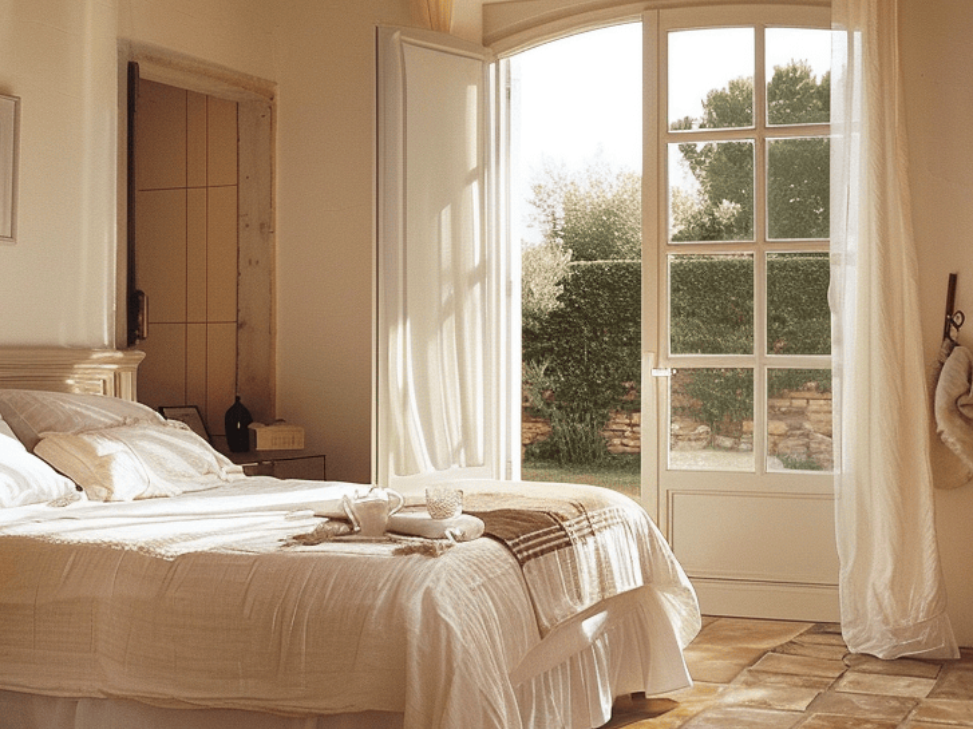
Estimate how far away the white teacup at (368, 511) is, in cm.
320.7
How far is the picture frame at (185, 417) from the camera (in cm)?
557.8
